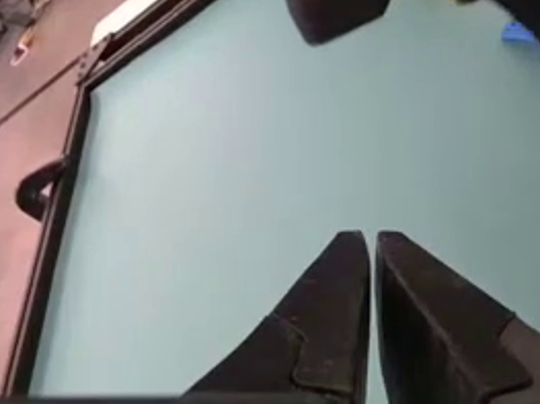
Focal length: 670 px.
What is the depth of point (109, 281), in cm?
58.5
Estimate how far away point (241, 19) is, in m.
0.684
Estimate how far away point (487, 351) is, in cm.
6.6
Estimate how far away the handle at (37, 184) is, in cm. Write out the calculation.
Real size ≈ 6.6 cm
Opposite edges: (25, 214), (47, 162)
Size in the image = √((47 - 25)² + (214 - 162)²) = 56 px
Distance = focal length · real size / size in the image = 670 · 6.6 / 56 = 79.0 cm
